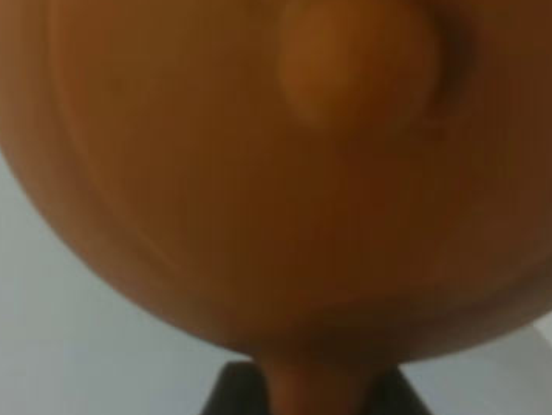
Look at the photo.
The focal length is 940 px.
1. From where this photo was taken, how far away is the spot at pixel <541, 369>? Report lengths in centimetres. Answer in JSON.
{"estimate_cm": 38.9}
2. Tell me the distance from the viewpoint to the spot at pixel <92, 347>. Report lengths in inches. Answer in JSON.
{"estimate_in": 16.1}
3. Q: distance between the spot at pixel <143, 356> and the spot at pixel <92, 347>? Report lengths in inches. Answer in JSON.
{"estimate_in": 0.9}
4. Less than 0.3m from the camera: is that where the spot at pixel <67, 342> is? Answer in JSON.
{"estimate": false}
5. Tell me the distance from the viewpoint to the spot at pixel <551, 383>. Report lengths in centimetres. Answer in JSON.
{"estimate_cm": 39.0}
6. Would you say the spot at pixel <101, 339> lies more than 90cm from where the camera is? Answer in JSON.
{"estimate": false}
